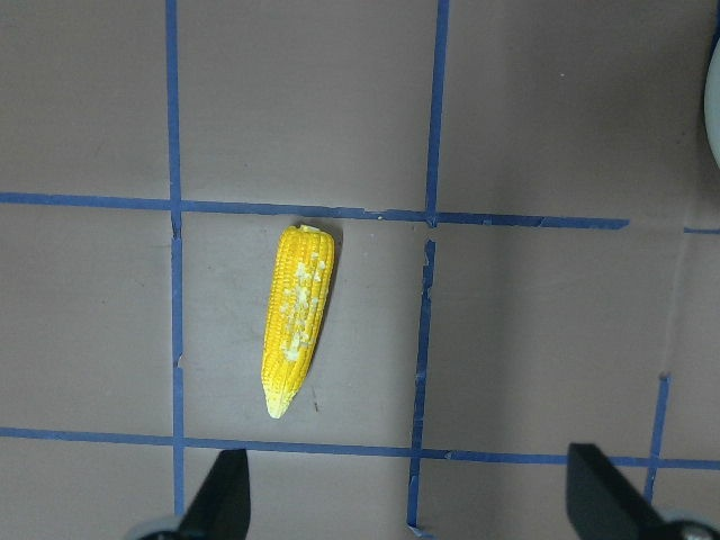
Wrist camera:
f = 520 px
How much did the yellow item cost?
I can't tell its price from the photo.
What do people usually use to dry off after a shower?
A towel
What's the physical length of the corn seen at (x=296, y=318)?
18.2 centimeters
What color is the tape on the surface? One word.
Blue
What does the corn seen at (x=296, y=318) measure across?
4.9 centimeters
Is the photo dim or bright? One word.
Dim
